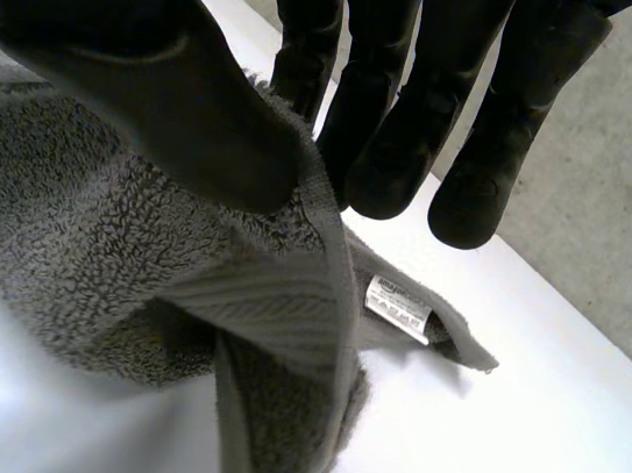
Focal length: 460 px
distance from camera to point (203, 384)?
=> 21.0 cm.
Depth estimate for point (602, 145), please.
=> 58.9 cm.
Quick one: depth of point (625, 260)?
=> 59.2 cm.
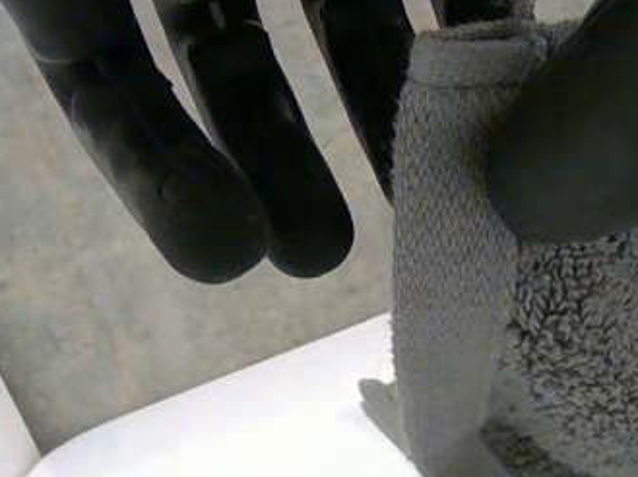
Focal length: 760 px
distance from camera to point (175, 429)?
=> 54.4 cm.
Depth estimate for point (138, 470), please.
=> 48.7 cm.
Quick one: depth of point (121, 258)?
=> 63.8 cm.
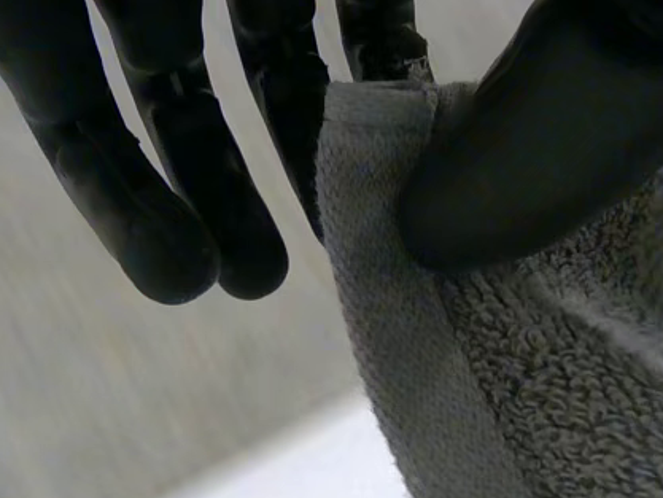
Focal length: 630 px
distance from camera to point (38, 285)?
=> 52.9 cm.
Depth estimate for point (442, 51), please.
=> 61.5 cm.
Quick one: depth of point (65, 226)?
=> 53.2 cm.
